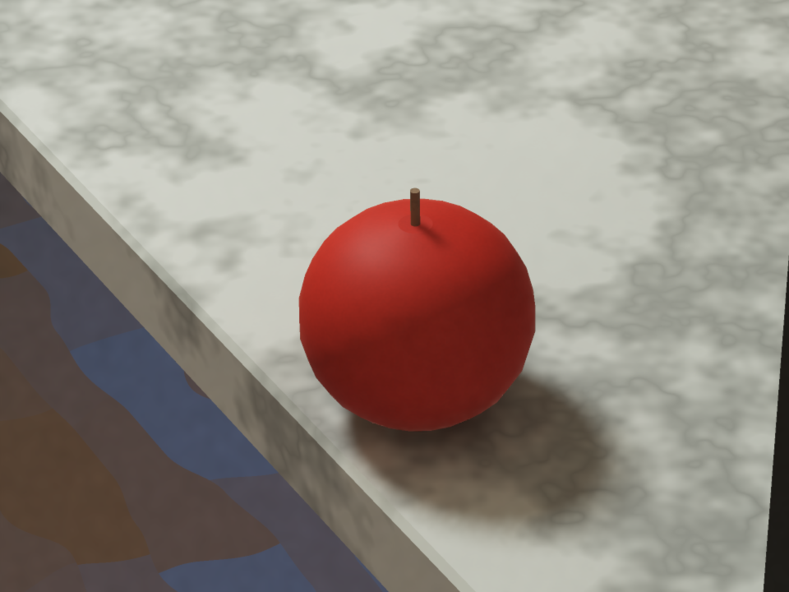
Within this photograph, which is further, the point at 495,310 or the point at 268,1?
the point at 268,1

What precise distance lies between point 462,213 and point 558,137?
0.14m

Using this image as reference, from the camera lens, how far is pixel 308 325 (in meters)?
0.72

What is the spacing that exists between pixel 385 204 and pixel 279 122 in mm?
142

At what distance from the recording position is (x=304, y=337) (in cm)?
72.8

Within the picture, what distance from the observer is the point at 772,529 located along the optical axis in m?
0.63

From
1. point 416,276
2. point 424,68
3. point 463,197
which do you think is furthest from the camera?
point 424,68

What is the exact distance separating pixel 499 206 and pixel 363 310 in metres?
0.13

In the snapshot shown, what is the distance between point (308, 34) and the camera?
91.2 cm

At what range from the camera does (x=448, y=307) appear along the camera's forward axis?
706mm

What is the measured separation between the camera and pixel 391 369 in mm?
709

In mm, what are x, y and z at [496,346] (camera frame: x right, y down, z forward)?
(26, 13, 713)

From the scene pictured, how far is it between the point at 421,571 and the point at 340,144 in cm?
18.9

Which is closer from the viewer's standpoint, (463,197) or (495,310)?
(495,310)

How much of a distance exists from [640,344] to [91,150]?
0.625ft

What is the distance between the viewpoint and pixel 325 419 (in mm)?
746

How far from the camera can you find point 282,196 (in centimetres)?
83.4

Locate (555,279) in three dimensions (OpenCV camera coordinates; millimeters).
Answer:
(46, -5, 797)

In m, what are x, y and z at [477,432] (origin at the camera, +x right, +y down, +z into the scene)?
(0.022, 0.036, 0.741)

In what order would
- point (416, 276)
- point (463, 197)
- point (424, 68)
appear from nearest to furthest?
point (416, 276)
point (463, 197)
point (424, 68)

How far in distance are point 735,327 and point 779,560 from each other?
0.489 feet

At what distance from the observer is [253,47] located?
2.973ft
